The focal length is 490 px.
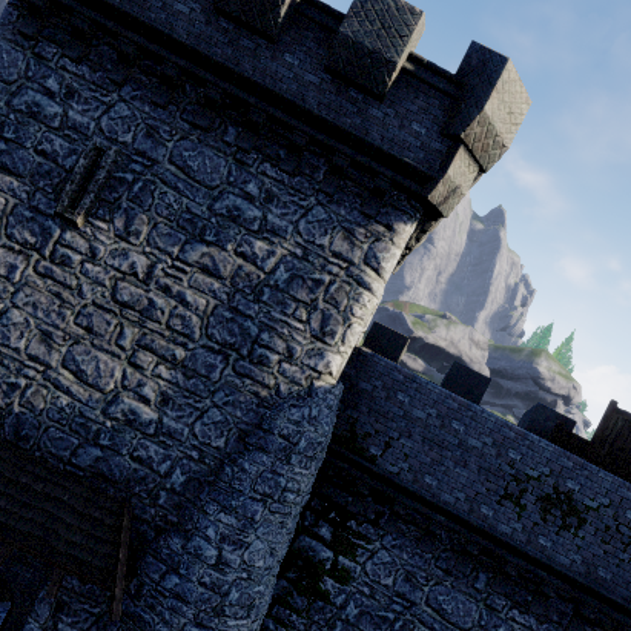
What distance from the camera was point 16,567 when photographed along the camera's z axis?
36.0 ft

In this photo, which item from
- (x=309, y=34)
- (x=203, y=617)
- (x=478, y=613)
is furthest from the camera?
(x=478, y=613)

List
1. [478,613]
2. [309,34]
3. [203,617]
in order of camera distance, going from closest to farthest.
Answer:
[203,617], [309,34], [478,613]

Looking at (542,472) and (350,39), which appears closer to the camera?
(350,39)

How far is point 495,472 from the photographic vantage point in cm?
1127

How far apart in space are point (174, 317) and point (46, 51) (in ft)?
20.3

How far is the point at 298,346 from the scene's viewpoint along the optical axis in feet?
35.6

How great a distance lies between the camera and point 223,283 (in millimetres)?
10978

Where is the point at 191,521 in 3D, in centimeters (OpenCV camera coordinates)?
(-261, 439, 1054)

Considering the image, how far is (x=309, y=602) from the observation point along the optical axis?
12265 mm

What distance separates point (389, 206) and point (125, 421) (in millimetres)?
7393

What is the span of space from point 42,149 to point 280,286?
575 cm

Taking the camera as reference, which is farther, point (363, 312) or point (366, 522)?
point (366, 522)

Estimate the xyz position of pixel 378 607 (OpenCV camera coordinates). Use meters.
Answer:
(1.60, 7.37, 11.90)

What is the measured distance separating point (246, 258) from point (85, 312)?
3.61 meters

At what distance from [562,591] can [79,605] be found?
1109cm

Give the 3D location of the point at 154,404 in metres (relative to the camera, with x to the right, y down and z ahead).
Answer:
(-3.43, 1.94, 10.94)

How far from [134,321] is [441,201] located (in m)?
7.10

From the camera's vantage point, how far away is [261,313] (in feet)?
35.8

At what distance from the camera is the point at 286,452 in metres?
10.5

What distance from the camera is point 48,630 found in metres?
10.8

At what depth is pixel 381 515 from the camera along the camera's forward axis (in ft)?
39.9
